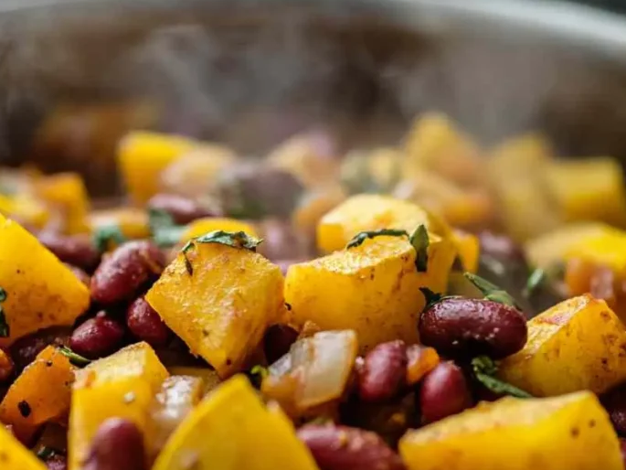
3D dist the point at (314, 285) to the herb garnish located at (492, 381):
1.2 inches.
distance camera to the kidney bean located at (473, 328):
9.0 inches.
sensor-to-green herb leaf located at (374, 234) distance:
9.7 inches.
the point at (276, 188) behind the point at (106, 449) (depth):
3.9 inches.
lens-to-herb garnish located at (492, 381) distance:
9.0 inches.
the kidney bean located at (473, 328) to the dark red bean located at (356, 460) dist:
1.3 inches.
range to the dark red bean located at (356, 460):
8.2 inches.
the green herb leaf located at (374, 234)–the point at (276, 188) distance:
2.5 inches.
